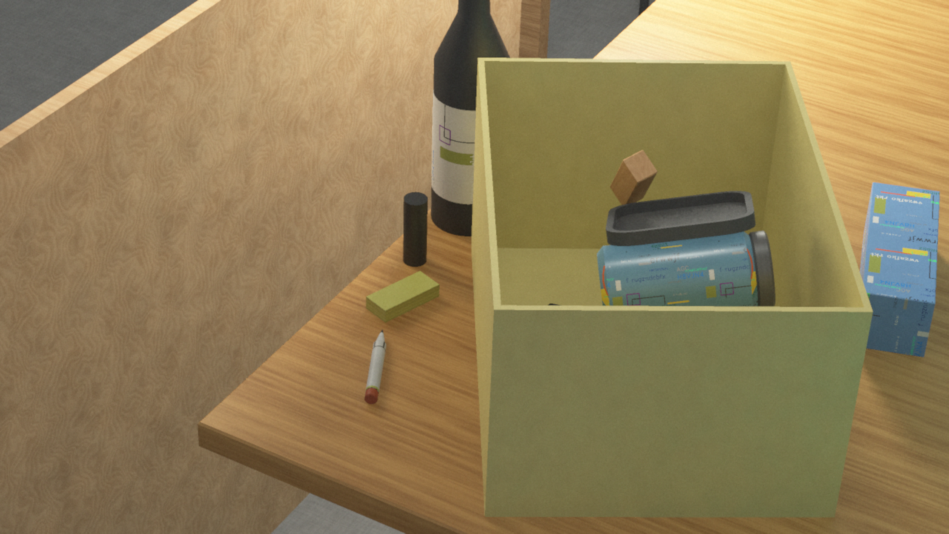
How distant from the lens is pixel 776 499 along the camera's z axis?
5.387 feet

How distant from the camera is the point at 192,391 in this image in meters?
2.336

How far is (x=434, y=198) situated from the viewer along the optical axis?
1984 millimetres

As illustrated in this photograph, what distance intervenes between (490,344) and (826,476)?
0.312 meters

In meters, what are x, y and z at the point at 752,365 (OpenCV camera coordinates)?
(0.223, 0.079, 1.556)

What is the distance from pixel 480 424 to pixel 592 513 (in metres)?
0.152

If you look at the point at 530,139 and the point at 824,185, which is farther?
the point at 530,139

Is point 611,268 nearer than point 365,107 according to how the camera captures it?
Yes

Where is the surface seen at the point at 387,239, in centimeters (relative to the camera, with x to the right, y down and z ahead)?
(-12.1, -3.9, 267.9)

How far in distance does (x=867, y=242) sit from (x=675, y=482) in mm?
390

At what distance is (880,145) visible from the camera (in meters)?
2.152

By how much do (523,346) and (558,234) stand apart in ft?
1.415

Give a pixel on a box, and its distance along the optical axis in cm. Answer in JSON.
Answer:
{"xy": [900, 266], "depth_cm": 185.0}

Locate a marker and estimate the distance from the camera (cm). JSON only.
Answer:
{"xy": [375, 370], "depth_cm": 178.2}

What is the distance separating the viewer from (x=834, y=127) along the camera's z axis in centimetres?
218.1

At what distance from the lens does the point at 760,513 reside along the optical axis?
165.1 cm

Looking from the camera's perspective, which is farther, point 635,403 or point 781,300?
point 781,300

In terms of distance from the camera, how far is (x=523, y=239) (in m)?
1.958

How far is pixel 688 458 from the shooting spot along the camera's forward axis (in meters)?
1.612
